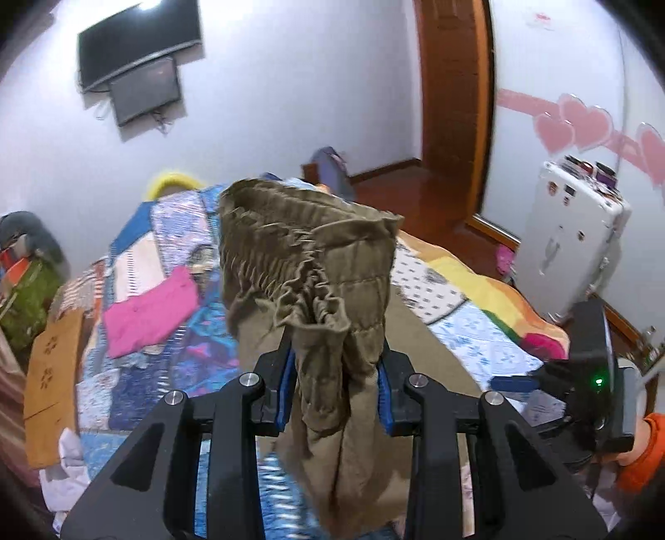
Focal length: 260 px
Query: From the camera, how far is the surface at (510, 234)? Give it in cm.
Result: ~116.4 centimeters
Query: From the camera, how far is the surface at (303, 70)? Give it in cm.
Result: ~127.5 centimeters
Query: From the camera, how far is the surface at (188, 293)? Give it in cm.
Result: ~44.8 centimeters
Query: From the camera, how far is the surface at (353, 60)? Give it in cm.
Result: ~139.2 centimeters
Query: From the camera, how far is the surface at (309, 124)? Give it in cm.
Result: ~152.7 centimeters
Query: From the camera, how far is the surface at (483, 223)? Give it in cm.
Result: ~128.2 centimeters
